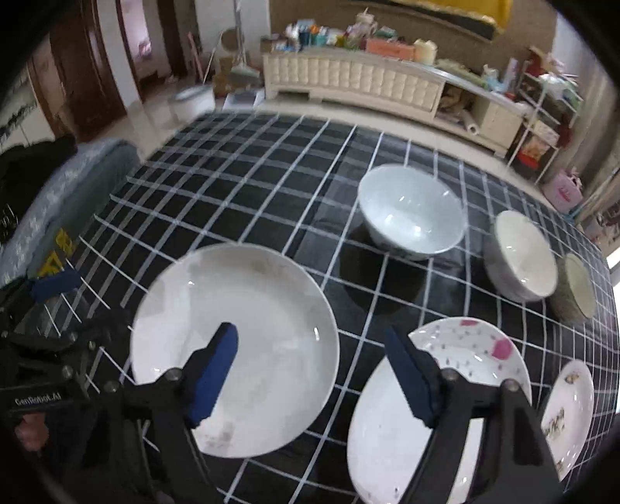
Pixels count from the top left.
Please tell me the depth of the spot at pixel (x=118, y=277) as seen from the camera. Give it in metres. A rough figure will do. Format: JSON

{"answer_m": 0.23}

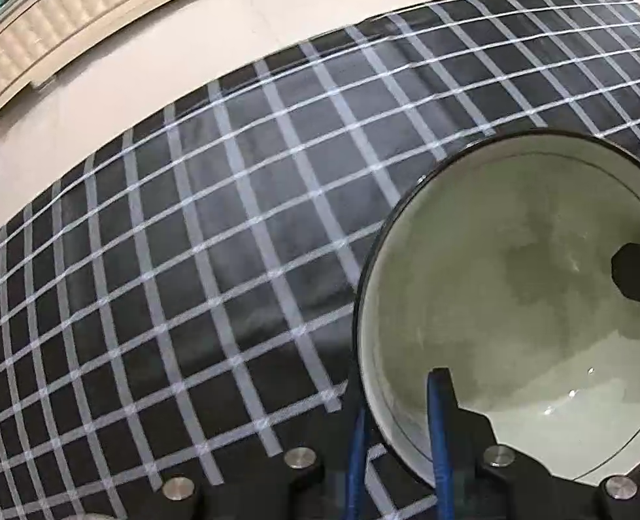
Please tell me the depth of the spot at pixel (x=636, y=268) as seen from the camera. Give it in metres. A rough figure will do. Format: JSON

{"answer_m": 0.09}

